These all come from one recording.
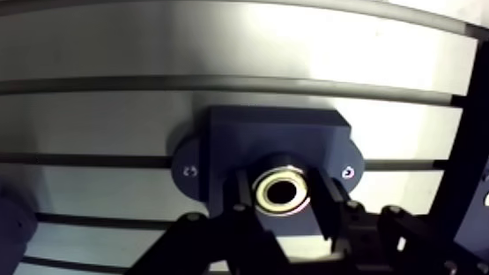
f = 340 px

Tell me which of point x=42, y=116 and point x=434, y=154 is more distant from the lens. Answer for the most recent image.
Seen from the camera, of point x=42, y=116 and point x=434, y=154 the further one is point x=434, y=154.
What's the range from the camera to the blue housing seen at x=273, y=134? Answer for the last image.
Looking through the camera, the blue housing seen at x=273, y=134 is about 174 millimetres away.
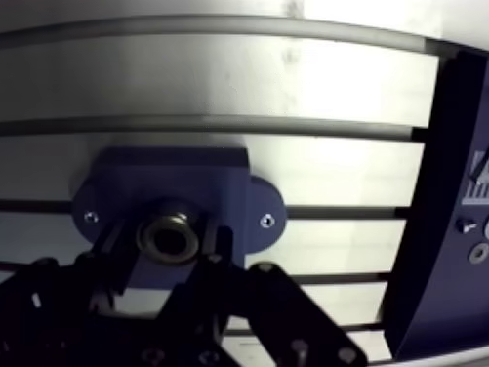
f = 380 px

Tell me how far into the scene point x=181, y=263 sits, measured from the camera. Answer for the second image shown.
The scene depth at point x=181, y=263 is 178 millimetres.
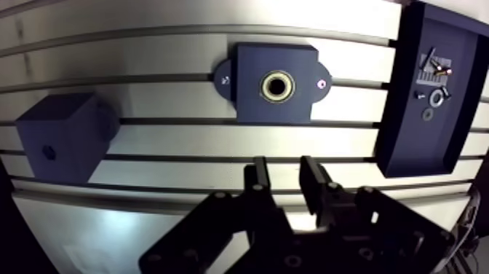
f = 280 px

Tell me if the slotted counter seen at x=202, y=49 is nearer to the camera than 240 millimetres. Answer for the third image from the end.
yep
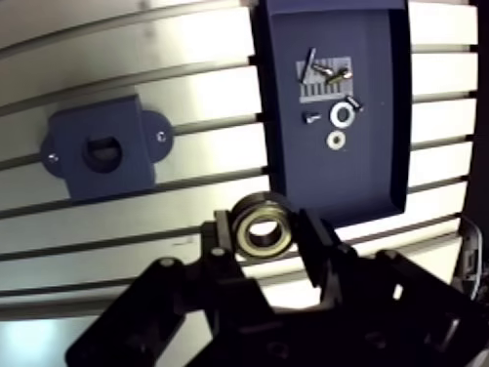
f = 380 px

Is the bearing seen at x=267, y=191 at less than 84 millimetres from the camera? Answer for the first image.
nope
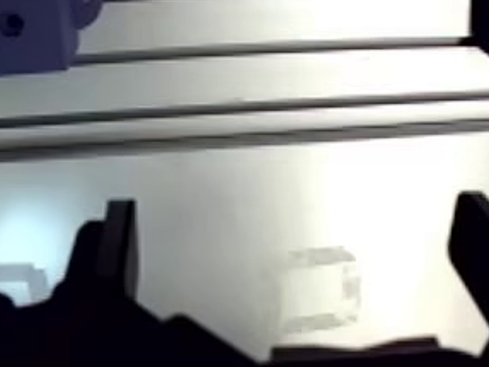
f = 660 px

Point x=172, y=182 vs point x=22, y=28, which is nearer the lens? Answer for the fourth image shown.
Depth-wise, of point x=172, y=182 and point x=22, y=28, the nearer is point x=22, y=28.
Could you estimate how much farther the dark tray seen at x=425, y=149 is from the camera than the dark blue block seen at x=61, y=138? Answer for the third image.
Seen from the camera, the dark tray seen at x=425, y=149 lies further off than the dark blue block seen at x=61, y=138 by about 83 millimetres.
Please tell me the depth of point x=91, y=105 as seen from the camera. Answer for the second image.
Measured from the camera, point x=91, y=105 is 176 millimetres away.
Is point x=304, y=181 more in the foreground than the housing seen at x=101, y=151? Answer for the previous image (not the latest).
nope
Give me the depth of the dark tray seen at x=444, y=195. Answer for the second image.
The z-distance from the camera to the dark tray seen at x=444, y=195 is 184 millimetres.
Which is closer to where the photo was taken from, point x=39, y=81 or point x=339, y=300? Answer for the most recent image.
Of point x=39, y=81 and point x=339, y=300, the lower depth value goes to point x=39, y=81.
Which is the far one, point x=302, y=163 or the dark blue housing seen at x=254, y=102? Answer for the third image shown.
Seen from the camera, of point x=302, y=163 and the dark blue housing seen at x=254, y=102 the further one is the dark blue housing seen at x=254, y=102.
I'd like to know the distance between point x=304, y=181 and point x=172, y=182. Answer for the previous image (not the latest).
The estimated distance from point x=172, y=182 to point x=304, y=181 is 121 millimetres.
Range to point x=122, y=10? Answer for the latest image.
The estimated depth of point x=122, y=10 from the camera is 493 millimetres.
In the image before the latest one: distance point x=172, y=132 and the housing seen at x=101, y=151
Measured in 3D, the distance from point x=172, y=132 to the housing seen at x=101, y=151 is 62 millimetres.
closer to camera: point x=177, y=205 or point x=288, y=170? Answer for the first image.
Between point x=177, y=205 and point x=288, y=170, the one that comes first in depth is point x=288, y=170.
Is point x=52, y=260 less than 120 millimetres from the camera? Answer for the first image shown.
nope
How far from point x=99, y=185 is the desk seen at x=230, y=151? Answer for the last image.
From the desk seen at x=230, y=151 to point x=99, y=185 it is 115 millimetres.
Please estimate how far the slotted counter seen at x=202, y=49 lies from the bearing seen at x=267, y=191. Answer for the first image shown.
The distance from the slotted counter seen at x=202, y=49 to the bearing seen at x=267, y=191 is 82 millimetres.
